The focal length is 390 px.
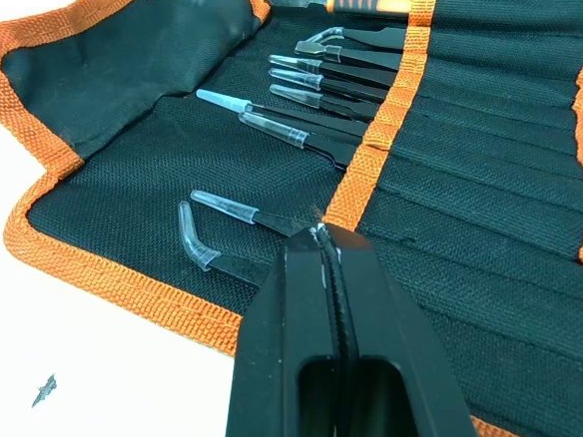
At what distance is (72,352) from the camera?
9.1 centimetres

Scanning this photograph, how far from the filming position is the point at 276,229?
4.46 inches

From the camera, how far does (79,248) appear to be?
10.6cm

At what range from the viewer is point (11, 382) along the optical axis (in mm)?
87

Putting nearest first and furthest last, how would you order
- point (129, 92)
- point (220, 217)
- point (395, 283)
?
1. point (395, 283)
2. point (220, 217)
3. point (129, 92)

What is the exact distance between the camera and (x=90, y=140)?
0.424 feet

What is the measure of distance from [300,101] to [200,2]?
71mm

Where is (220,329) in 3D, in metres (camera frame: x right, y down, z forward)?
(-0.017, 0.026, 0.092)

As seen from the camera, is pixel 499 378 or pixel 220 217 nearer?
pixel 499 378

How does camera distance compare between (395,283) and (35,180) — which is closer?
(395,283)

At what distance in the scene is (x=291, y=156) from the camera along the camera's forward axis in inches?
5.16

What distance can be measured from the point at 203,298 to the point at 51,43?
110 millimetres

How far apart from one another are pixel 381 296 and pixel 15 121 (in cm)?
12.1

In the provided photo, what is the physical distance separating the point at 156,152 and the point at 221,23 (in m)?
0.08

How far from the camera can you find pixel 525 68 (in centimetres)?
15.4

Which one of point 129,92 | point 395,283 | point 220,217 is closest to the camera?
point 395,283

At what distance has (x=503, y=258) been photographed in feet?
0.34

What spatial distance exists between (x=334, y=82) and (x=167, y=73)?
0.225ft

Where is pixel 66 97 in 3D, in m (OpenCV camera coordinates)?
(-0.079, -0.043, 0.133)

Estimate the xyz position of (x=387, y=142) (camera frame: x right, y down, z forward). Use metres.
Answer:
(0.032, -0.025, 0.131)

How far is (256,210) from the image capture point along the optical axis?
0.387 feet

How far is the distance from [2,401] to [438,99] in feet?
0.53
